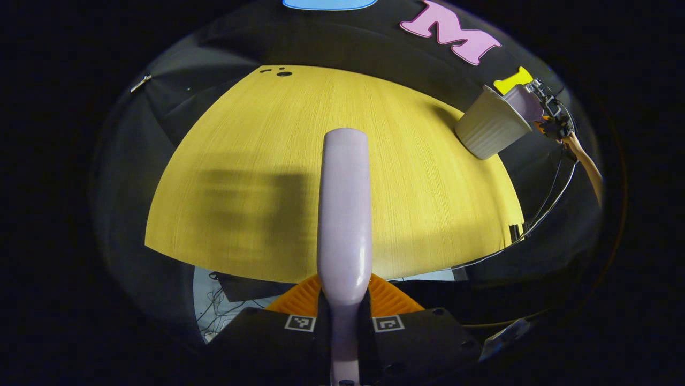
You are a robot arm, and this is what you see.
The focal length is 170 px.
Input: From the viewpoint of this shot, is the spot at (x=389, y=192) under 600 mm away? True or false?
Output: True
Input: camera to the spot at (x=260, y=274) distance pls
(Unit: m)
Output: 0.17 m, roughly.
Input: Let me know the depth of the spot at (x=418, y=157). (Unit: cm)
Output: Somewhere near 35 cm.
